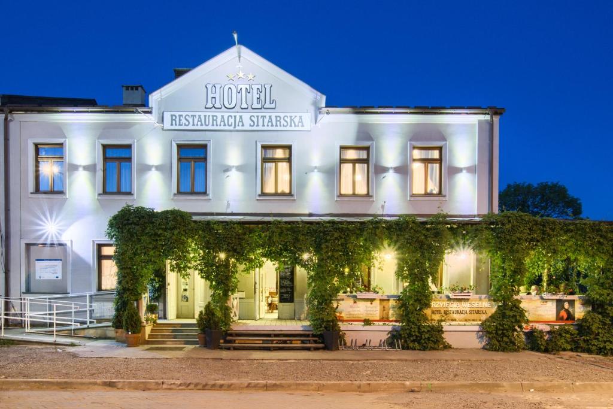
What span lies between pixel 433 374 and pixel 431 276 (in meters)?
3.15

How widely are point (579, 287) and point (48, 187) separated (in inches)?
700

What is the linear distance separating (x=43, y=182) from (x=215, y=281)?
7.43 m

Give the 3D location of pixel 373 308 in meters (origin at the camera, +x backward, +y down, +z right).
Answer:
(-11.88, 3.04, 1.98)

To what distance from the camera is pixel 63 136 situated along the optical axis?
1368 centimetres

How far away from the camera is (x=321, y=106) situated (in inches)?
538

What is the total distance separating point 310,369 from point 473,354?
4.71 m

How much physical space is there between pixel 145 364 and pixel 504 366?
859 centimetres

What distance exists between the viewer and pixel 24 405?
7.26 metres

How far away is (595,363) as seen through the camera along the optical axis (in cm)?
1027

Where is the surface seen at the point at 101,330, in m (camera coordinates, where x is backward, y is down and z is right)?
(-12.34, 3.85, -6.26)

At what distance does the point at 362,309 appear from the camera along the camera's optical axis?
11.9m

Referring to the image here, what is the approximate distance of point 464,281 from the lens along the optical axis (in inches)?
526

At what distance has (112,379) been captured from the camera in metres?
8.45

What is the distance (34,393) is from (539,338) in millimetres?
12366

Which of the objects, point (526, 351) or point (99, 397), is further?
point (526, 351)

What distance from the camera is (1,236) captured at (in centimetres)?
1345

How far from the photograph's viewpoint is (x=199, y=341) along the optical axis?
37.8 feet

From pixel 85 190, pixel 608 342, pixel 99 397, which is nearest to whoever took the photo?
pixel 99 397

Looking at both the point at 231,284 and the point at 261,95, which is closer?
the point at 231,284

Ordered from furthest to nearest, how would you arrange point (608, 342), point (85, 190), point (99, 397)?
1. point (85, 190)
2. point (608, 342)
3. point (99, 397)

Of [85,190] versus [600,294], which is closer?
[600,294]

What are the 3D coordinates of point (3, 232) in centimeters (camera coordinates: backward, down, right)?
(-1348, 94, -1010)
